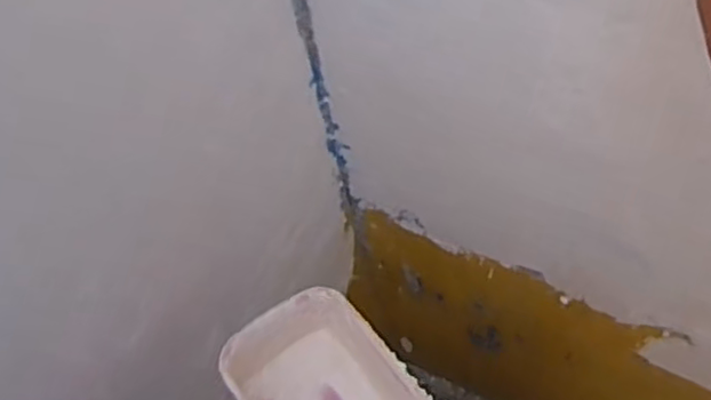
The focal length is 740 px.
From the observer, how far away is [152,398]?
0.683 meters

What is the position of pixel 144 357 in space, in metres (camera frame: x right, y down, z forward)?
(-0.175, 0.133, 0.642)

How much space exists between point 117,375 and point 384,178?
41.3 centimetres

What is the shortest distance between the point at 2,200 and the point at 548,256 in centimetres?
60.0

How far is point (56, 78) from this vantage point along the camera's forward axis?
1.396 feet

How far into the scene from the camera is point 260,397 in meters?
0.623

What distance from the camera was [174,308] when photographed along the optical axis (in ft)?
2.159

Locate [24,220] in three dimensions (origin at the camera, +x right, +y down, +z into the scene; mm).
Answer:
(-183, 12, 438)

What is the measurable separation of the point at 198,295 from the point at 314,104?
22.2 centimetres

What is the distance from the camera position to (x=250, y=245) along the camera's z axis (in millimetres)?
759

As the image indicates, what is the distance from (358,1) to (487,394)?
3.705 feet

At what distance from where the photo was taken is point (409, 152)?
0.845 m

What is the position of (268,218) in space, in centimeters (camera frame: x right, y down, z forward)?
(-8.7, 2.0, 77.4)

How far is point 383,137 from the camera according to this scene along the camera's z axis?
0.839 meters

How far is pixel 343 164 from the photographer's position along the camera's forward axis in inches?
35.26

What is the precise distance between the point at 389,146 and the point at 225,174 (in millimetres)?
247

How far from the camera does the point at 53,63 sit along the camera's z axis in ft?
1.377

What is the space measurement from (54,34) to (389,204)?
1.904 ft
